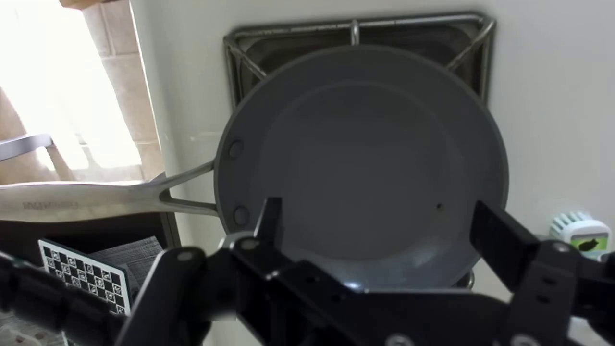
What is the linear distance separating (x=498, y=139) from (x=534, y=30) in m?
0.107

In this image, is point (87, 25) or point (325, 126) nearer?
point (325, 126)

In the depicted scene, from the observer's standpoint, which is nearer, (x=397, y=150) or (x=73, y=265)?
(x=397, y=150)

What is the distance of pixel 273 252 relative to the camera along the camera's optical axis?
112mm

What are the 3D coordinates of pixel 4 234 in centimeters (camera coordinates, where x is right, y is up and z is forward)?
(-53.4, -10.5, 61.7)

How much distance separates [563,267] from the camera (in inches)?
4.03

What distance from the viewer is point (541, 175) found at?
0.312 m

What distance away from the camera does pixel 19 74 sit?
51.25 inches

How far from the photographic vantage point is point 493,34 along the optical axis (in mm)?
278

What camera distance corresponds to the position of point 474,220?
0.514 ft

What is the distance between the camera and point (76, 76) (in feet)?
4.188

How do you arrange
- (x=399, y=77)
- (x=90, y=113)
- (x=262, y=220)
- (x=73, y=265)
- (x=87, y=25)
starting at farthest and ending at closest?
(x=90, y=113) > (x=87, y=25) > (x=73, y=265) > (x=399, y=77) > (x=262, y=220)

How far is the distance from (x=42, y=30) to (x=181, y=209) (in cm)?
139.1

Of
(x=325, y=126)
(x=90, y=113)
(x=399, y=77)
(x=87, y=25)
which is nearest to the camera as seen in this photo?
(x=399, y=77)

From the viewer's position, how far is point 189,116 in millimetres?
320

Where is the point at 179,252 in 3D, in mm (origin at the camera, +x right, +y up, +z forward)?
(-39, -24, 107)

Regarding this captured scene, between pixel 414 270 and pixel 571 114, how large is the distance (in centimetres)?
18.3

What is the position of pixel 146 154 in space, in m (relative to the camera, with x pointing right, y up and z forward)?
(-0.612, 0.074, 1.323)

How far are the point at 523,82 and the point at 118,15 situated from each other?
50.64 inches

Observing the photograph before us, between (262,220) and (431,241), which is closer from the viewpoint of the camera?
(262,220)

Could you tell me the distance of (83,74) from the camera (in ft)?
4.163

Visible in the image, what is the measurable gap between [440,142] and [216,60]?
197 mm

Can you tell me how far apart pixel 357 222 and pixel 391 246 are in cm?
3.7
